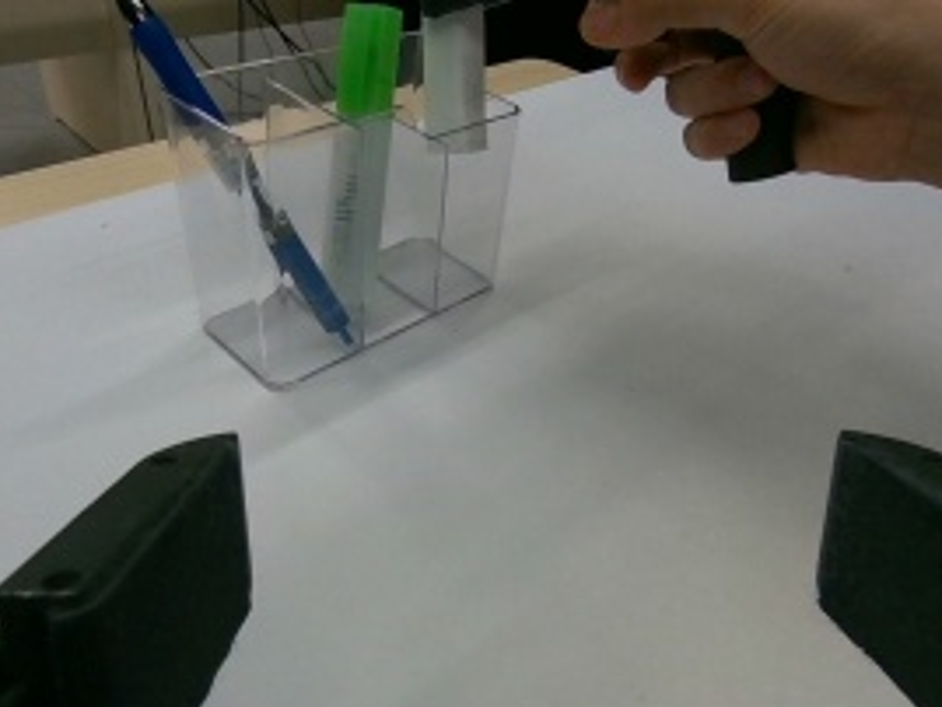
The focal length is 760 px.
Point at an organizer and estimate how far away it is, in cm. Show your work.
Position in the image: (400, 253)
Endpoints: (186, 240), (510, 179)
Size in the image = sqrt((510 - 186)^2 + (240 - 179)^2) = 330 px
True size: about 13.3 cm
Depth = focal length * true size / size in the image = 760 * 13.3 / 330 = 30.6 cm
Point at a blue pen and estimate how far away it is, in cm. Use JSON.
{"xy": [152, 40], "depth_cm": 24.5}
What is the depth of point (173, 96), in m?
0.252
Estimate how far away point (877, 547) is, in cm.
8.7
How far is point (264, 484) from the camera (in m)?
0.263
